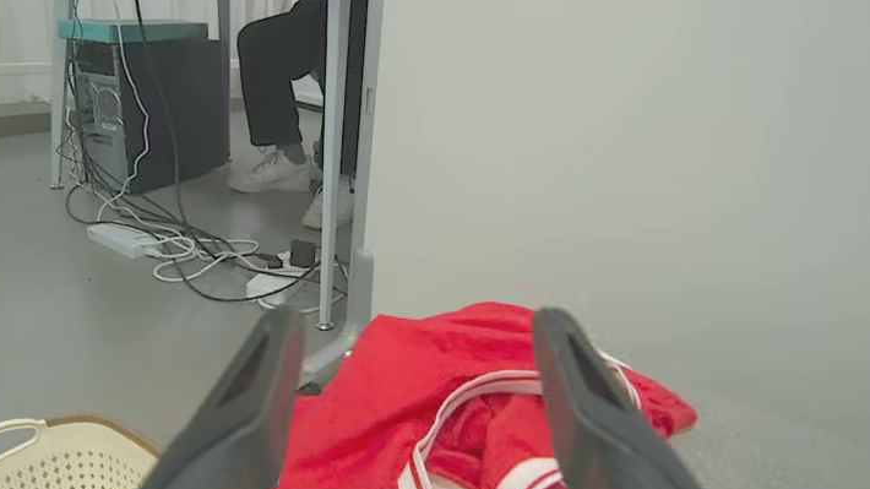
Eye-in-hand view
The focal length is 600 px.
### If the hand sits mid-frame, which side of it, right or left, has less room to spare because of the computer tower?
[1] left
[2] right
1

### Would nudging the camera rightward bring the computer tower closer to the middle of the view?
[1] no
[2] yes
1

